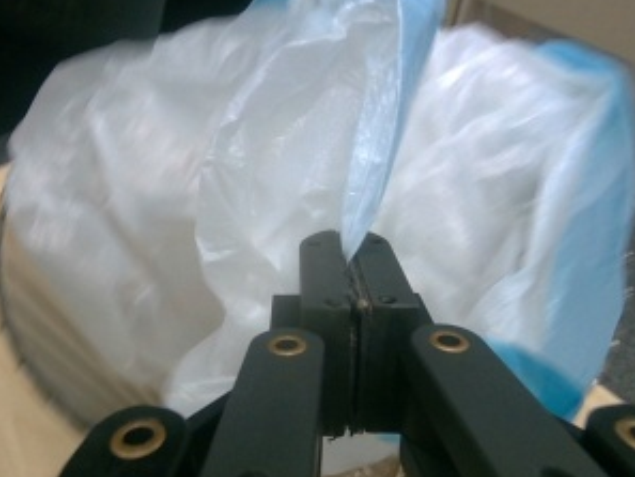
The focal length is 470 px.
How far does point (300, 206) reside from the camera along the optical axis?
0.13m

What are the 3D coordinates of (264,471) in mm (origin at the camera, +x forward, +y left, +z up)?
(51, 6, -26)

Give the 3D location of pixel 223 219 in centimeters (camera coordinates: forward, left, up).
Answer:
(13.9, 2.8, 0.6)

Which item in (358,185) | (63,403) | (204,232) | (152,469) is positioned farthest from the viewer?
(63,403)

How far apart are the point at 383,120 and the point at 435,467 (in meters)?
0.08

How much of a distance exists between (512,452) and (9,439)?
398 mm

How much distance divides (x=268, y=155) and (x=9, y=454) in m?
0.34

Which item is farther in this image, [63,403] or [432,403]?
[63,403]

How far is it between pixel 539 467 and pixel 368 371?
36 millimetres

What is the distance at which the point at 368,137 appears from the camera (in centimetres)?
11.9

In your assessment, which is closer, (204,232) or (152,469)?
(152,469)

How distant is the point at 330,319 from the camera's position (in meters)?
0.08

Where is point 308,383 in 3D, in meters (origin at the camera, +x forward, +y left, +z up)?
(0.064, 0.001, -0.020)

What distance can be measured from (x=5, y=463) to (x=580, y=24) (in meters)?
1.55

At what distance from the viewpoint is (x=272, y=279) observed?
13.0 centimetres

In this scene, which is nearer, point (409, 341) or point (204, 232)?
point (409, 341)

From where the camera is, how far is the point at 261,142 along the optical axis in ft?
0.48

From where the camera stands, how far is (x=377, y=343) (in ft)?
0.28

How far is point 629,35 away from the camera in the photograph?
123.0 cm

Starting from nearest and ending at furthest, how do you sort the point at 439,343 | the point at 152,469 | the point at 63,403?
the point at 152,469 → the point at 439,343 → the point at 63,403

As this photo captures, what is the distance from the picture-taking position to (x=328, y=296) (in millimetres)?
85

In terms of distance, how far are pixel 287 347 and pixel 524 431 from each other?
0.04 meters

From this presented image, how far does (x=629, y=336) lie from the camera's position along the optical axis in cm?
112.1
